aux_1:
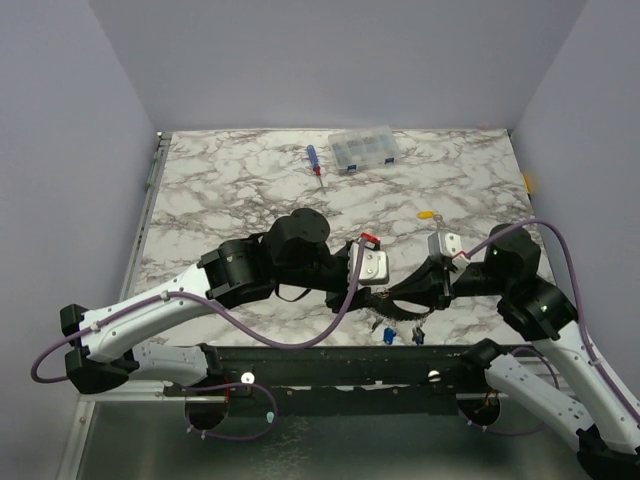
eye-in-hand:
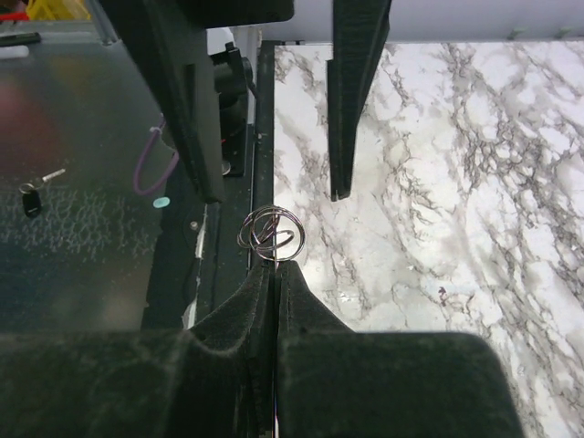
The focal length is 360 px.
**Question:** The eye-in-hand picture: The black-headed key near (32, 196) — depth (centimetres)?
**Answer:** 51.7 cm

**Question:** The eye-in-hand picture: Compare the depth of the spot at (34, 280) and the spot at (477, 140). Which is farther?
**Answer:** the spot at (477, 140)

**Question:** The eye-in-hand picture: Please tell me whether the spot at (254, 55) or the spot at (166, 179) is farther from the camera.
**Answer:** the spot at (254, 55)

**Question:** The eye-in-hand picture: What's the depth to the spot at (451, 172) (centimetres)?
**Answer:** 53.5 cm

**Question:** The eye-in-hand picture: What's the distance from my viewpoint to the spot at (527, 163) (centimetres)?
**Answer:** 54.3 cm

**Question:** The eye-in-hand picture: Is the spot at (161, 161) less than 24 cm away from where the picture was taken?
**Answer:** no

